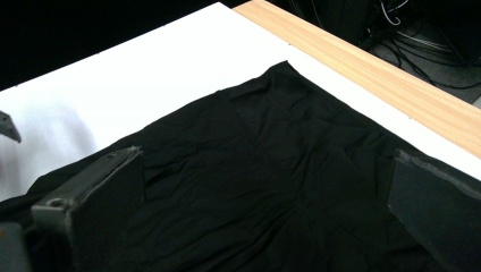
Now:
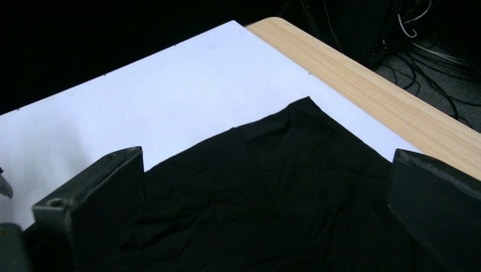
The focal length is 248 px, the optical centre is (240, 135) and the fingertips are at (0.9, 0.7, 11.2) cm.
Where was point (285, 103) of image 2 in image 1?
[266, 69]
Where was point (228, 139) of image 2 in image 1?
[214, 100]
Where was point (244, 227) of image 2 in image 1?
[229, 168]
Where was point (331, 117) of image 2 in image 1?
[307, 77]
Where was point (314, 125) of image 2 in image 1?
[292, 84]
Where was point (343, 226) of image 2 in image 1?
[316, 163]
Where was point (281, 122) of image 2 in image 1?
[262, 84]
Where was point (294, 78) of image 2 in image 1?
[274, 48]
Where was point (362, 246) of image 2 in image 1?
[332, 178]
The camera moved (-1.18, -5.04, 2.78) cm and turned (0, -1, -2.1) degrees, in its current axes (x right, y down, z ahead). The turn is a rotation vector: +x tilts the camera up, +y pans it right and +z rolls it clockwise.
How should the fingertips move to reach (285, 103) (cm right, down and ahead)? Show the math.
Match in image 1: (266, 69)
Lens distortion: small
Without the rotation = (266, 69) rotated by (0, 1, 2.1) degrees = (273, 70)
Shift in y = 70 - 103 = -33 px
Pixels from centre = 70 - 135 = -65 px
Depth = (focal length * move down - pixels from centre * move ahead) / shift = (248 * (-5.04) - (-65) * 2.78) / (-33) = (-1249.92 - (-180.7)) / (-33) = -1069.22 / (-33) = 32.4 cm
Right of the camera = (x - centre x) * depth / focal length = (285 - 240) * 32.4 / 248 = 5.9 cm
Down from the camera = (y - centre y) * depth / focal length = (103 - 135) * 32.4 / 248 = -4.2 cm
From the fingertips = (right, down, depth) - fingertips = (5.9, -4.2, 32.4) - (0.9, 0.7, 11.2) = (5.0, -4.9, 21.2) cm
Between the fingers? no
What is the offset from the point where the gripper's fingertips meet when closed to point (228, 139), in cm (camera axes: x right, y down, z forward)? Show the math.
Match in image 1: (214, 100)
Lens distortion: small
Without the rotation = (214, 100) rotated by (0, 1, 2.1) degrees = (220, 99)
Shift in y = 99 - 139 = -40 px
Pixels from centre = 99 - 135 = -36 px
Depth = (focal length * move down - pixels from centre * move ahead) / shift = (248 * (-5.04) - (-36) * 2.78) / (-40) = (-1249.92 - (-100.08)) / (-40) = -1149.84 / (-40) = 28.7 cm
Right of the camera = (x - centre x) * depth / focal length = (228 - 240) * 28.7 / 248 = -1.4 cm
Down from the camera = (y - centre y) * depth / focal length = (139 - 135) * 28.7 / 248 = 0.5 cm
From the fingertips = (right, down, depth) - fingertips = (-1.4, 0.5, 28.7) - (0.9, 0.7, 11.2) = (-2.3, -0.2, 17.5) cm
Between the fingers? no
